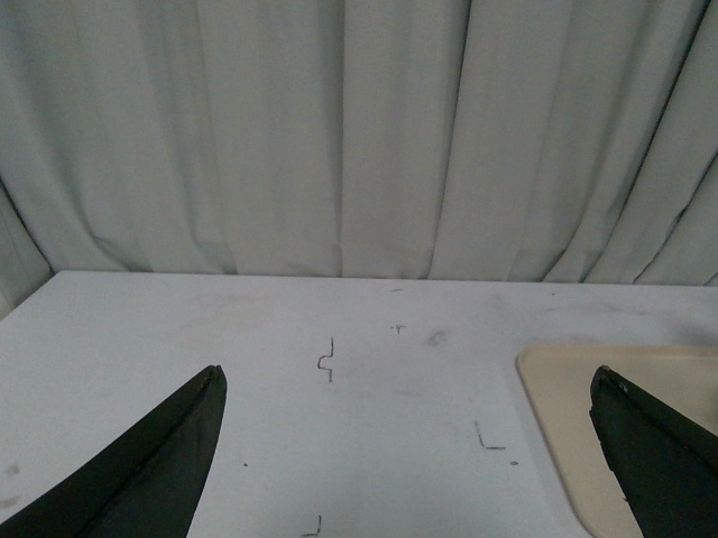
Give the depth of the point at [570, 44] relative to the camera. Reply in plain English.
Measured from the camera, the point at [570, 44] is 43.9 centimetres away.
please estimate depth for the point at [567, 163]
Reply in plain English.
Measured from the camera, the point at [567, 163] is 51.2 centimetres away.
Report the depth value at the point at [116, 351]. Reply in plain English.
The distance between the lens and the point at [116, 351] is 48.8 centimetres.
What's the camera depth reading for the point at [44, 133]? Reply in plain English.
The point at [44, 133] is at a depth of 49.5 centimetres.
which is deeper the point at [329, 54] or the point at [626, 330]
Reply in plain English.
Of the point at [329, 54] and the point at [626, 330], the camera is farther from the point at [626, 330].
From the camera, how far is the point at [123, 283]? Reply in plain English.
From the viewpoint of this photo, the point at [123, 283] is 60.6 centimetres away.
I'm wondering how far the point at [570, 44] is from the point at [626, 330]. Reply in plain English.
Going straight from the point at [626, 330] to the point at [570, 44] covers 32.9 centimetres.
